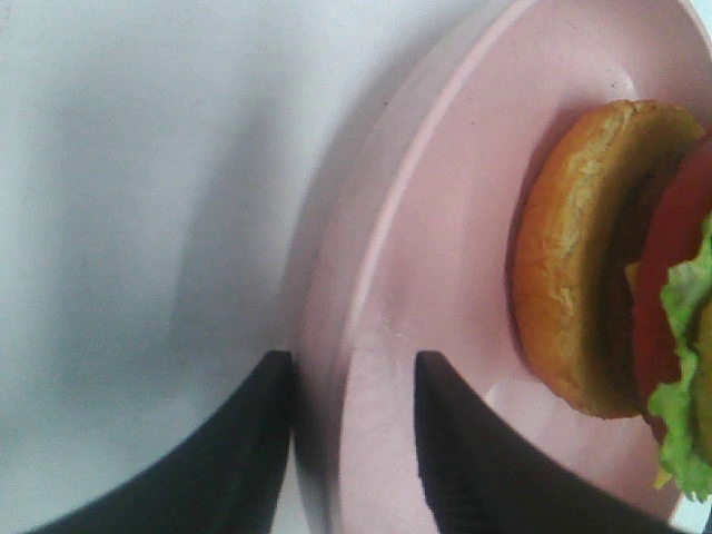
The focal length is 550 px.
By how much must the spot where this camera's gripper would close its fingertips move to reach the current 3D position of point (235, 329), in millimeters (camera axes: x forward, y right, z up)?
(11, -29, 11)

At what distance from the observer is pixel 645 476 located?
0.680 ft

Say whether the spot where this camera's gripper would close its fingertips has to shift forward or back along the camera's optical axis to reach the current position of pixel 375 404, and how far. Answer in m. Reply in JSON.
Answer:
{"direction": "forward", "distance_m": 0.024}

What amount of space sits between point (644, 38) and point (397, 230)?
0.317 ft

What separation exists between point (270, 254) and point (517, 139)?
78 millimetres

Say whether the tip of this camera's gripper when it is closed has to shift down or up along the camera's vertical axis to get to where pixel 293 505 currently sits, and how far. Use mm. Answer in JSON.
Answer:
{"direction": "down", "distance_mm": 36}

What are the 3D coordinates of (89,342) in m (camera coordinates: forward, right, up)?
(0.114, -0.054, -0.020)

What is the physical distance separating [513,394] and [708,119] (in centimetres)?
10.8

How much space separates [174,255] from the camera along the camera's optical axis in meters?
0.122

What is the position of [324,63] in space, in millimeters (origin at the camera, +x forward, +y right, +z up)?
(138, -8, 45)

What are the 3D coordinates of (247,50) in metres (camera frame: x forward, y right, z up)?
(0.126, -0.025, 0.044)

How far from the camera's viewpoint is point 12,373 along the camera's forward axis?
0.348ft

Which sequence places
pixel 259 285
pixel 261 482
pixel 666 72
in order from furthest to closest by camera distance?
1. pixel 666 72
2. pixel 259 285
3. pixel 261 482

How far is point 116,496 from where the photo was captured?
0.217 ft

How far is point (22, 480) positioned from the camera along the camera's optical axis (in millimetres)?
109

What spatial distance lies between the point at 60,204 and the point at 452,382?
0.081 m

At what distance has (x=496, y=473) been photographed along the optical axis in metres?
0.074

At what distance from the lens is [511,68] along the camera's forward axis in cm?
14.9

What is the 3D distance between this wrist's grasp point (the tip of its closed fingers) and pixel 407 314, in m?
0.033

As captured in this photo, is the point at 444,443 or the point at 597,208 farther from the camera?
the point at 597,208

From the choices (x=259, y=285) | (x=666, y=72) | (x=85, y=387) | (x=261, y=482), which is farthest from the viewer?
(x=666, y=72)

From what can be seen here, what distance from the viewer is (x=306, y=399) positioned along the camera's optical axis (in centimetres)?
11.0

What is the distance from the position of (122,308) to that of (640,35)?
15.9cm

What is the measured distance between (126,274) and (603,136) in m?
0.125

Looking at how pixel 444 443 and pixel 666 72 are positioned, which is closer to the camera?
pixel 444 443

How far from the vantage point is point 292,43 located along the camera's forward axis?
0.132m

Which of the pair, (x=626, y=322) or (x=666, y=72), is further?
(x=666, y=72)
